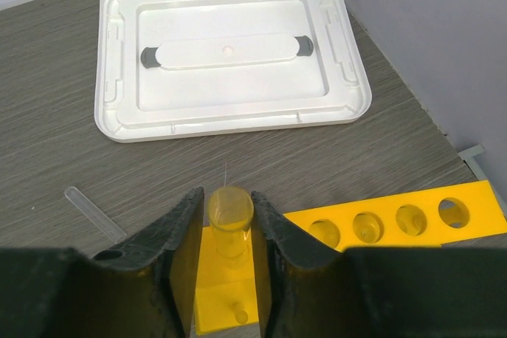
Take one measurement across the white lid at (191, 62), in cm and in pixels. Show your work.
Physical size ≈ 29.8 cm
Endpoints: (97, 62), (361, 62)
Size in pixels = 361 − 97 = 264 px
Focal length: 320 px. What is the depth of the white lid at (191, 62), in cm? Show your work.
Depth = focal length × physical size / size in pixels = 320 × 29.8 / 264 = 36.1 cm
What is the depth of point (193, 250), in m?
0.121
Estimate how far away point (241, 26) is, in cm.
39.0
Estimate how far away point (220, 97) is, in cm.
35.3
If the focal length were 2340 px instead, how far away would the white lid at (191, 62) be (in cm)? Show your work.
Depth = focal length × physical size / size in pixels = 2340 × 29.8 / 264 = 264.1 cm
